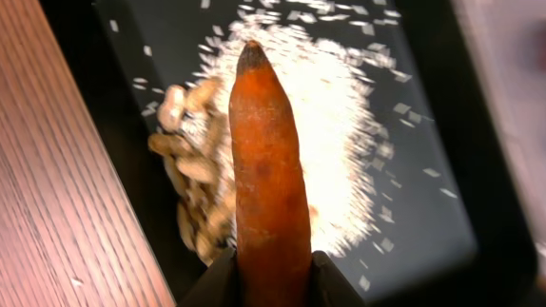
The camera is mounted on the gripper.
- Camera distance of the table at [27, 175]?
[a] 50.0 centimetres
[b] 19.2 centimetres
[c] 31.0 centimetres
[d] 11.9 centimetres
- [b] 19.2 centimetres
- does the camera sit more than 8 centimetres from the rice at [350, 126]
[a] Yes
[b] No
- [a] Yes
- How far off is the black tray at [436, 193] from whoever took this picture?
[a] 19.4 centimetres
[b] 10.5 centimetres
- [a] 19.4 centimetres
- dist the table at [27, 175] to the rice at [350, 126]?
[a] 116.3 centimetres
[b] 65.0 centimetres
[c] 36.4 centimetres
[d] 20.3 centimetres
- [d] 20.3 centimetres
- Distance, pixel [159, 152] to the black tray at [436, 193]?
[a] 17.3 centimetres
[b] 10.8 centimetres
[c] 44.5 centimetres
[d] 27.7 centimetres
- [a] 17.3 centimetres
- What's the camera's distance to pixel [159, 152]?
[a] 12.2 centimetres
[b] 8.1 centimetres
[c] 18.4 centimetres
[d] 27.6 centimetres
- [c] 18.4 centimetres
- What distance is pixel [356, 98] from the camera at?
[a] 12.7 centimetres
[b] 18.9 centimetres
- [b] 18.9 centimetres
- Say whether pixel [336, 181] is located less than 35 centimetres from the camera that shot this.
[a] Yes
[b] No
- [a] Yes
